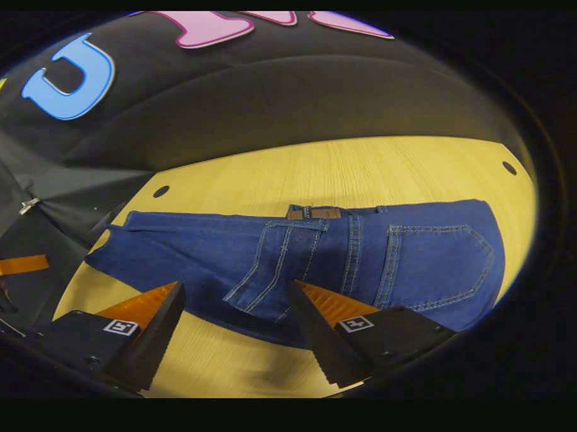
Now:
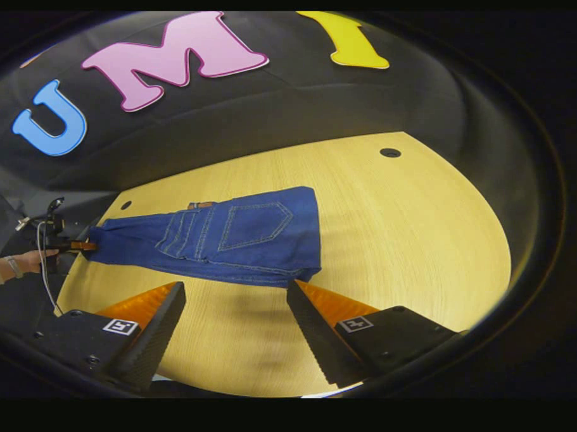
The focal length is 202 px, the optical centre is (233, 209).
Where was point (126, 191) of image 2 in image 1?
[165, 171]
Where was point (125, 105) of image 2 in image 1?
[184, 40]
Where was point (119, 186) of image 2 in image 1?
[156, 164]
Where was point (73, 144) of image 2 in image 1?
[93, 101]
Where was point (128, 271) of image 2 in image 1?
hidden
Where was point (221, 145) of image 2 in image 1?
[326, 118]
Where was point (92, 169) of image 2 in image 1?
[120, 137]
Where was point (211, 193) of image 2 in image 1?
[316, 191]
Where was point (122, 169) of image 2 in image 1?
[164, 139]
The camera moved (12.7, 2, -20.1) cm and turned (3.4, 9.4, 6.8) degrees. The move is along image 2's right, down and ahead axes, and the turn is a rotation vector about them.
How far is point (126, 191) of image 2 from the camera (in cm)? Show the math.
Same point in image 1: (165, 171)
Lens distortion: too large to triangulate
Estimated depth ~ 74.7 cm
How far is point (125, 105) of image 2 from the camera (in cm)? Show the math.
Same point in image 1: (184, 40)
Lens distortion: too large to triangulate
Estimated depth ~ 41.6 cm
